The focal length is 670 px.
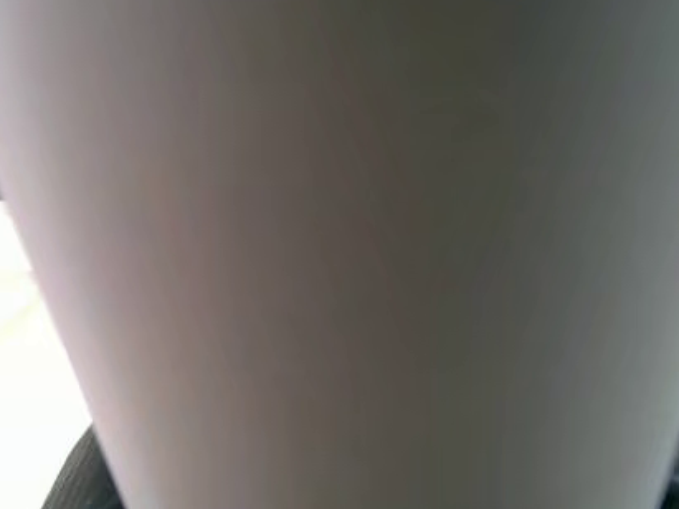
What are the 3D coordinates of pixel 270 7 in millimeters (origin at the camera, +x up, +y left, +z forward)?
(14, 4, 37)

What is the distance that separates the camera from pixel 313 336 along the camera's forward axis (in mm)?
46

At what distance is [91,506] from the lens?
0.06 metres

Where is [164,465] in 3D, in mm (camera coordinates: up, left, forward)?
(-18, 15, 55)

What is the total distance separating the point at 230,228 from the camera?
43mm

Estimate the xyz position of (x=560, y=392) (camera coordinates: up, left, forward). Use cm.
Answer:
(-1.0, -1.7, 5.1)

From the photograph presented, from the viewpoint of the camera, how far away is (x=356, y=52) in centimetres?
3.8

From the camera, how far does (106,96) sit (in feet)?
0.13

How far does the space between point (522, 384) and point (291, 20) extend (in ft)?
0.10

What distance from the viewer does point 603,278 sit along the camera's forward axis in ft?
0.15

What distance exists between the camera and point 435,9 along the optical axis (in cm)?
3.7

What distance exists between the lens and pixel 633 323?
5.1 cm

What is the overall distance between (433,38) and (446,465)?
0.105 ft

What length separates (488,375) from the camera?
0.160ft

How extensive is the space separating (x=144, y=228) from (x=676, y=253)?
38 mm

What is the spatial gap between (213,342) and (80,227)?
0.01 m

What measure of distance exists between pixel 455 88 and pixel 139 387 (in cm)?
3.3
